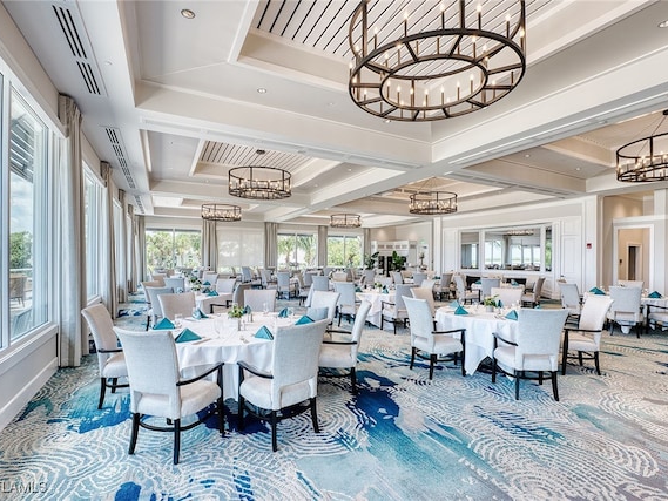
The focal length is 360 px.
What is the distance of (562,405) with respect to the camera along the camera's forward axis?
3609mm

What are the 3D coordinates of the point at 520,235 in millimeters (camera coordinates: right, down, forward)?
(6581, -537, 12642)

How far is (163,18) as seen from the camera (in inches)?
134

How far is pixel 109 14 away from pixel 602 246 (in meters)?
12.1

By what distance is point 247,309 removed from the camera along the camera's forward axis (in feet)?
13.2

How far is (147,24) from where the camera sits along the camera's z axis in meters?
3.49

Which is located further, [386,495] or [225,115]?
[225,115]

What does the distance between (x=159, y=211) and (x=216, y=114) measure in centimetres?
1199

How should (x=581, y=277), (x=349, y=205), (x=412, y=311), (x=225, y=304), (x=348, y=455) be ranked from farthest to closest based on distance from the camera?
1. (x=349, y=205)
2. (x=581, y=277)
3. (x=225, y=304)
4. (x=412, y=311)
5. (x=348, y=455)

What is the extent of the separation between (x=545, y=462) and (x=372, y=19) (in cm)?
431

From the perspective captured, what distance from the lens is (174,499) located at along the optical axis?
2.27 metres

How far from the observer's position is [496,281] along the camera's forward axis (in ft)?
29.0

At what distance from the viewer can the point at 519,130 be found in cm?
524

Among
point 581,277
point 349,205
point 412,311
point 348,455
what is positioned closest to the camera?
point 348,455

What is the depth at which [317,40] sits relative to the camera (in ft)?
14.0

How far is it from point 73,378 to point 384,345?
13.8ft

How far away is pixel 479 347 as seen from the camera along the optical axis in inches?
172

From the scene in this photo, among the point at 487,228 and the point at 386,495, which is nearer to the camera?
the point at 386,495

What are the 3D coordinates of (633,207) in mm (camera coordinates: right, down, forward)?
(9588, -1390, 11413)

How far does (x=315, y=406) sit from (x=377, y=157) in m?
4.60

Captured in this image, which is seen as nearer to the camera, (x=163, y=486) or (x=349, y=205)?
(x=163, y=486)

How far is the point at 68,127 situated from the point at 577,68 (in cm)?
618

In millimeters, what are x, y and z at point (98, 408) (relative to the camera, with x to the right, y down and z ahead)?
(-2271, 1527, 3546)
